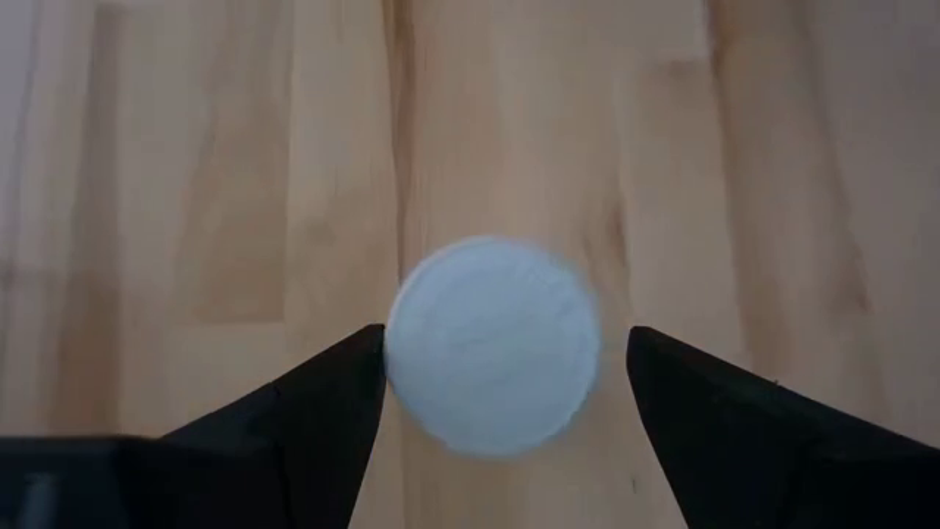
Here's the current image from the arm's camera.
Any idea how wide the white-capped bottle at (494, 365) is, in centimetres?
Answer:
About 4.5cm across.
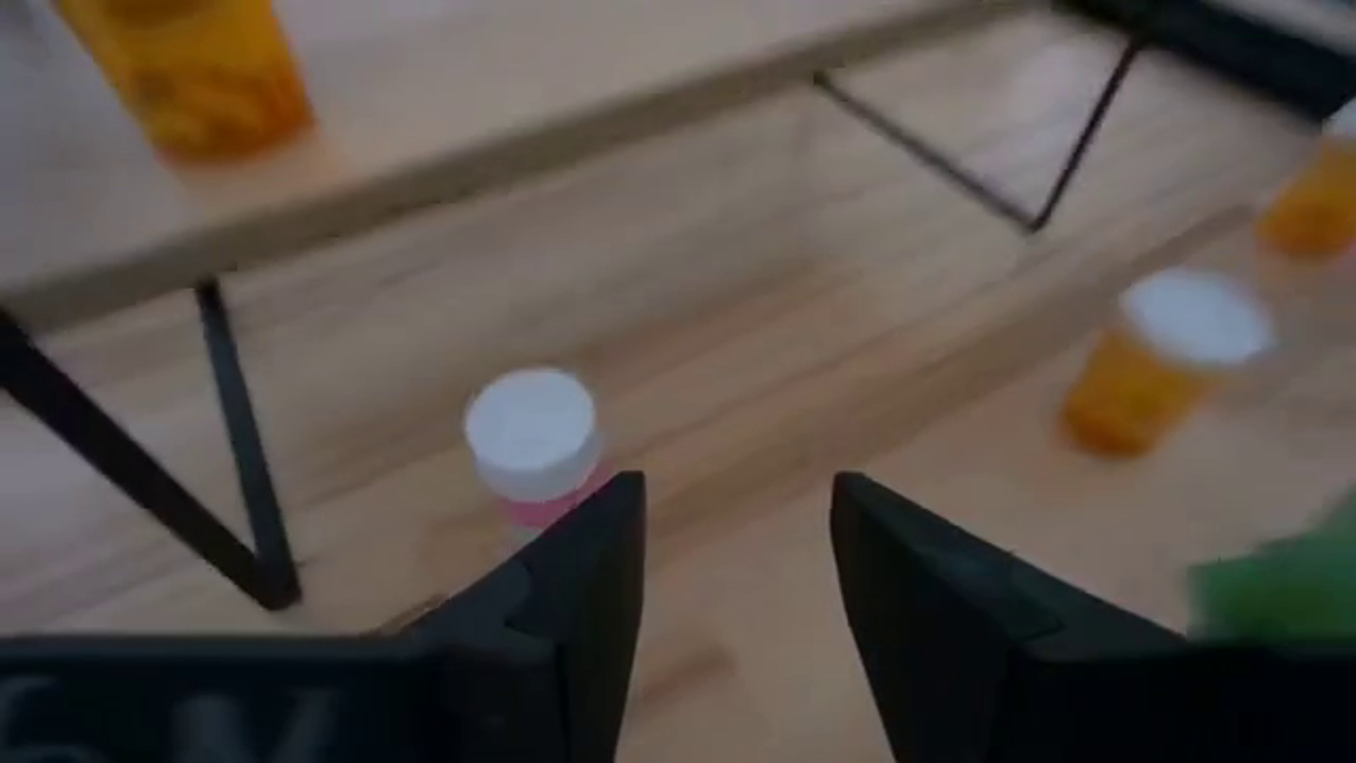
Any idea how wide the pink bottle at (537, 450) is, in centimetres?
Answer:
About 3.7cm across.
